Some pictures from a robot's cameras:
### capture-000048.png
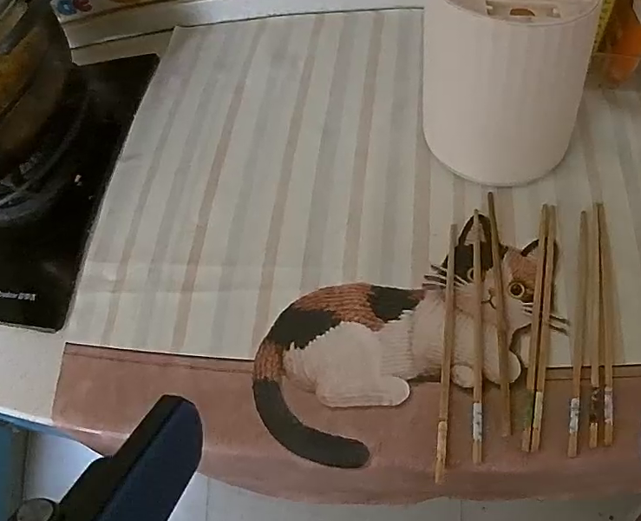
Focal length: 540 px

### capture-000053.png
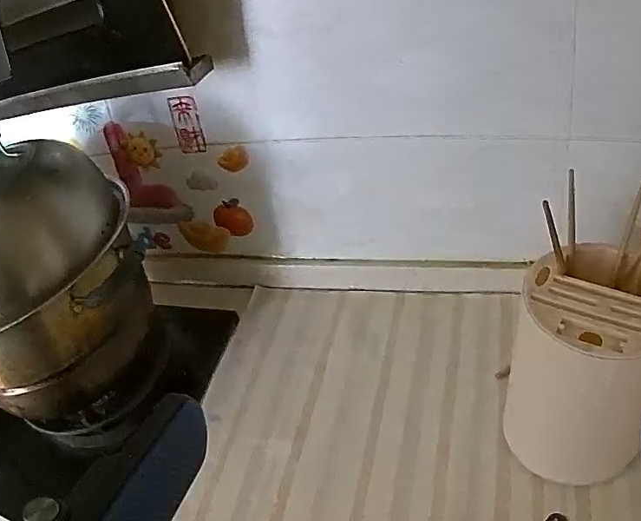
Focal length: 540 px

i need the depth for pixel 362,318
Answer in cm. 71.2
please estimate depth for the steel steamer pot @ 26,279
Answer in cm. 46.8
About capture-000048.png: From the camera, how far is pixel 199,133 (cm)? 60.5
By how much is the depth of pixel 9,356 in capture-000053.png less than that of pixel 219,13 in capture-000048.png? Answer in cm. 21.5
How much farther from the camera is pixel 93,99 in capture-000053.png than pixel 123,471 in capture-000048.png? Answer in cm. 47.7
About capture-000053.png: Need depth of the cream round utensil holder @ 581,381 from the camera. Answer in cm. 36.9
